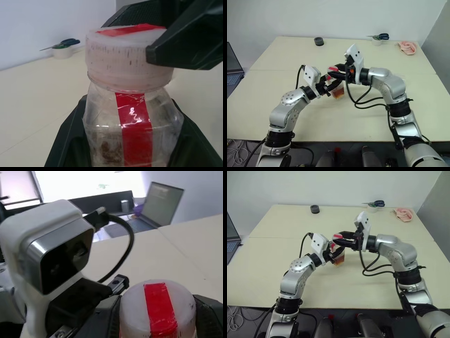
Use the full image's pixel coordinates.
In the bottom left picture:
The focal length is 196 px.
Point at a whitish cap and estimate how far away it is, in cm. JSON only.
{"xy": [158, 317], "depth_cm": 8.3}
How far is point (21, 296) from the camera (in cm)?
13.7
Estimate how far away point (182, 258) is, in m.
0.493
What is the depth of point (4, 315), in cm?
18.7
